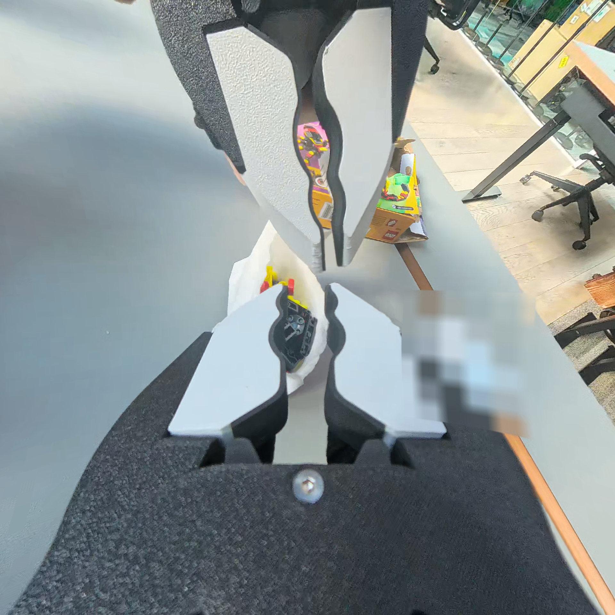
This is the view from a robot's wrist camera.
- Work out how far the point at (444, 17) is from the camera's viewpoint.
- 2032 mm
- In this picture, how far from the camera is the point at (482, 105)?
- 2458 mm
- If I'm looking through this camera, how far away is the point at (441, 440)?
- 62 mm
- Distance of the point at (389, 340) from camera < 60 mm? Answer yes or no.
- no
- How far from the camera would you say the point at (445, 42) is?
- 2821 mm
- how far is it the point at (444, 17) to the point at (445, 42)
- 1091 mm
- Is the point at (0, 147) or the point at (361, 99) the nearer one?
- the point at (361, 99)
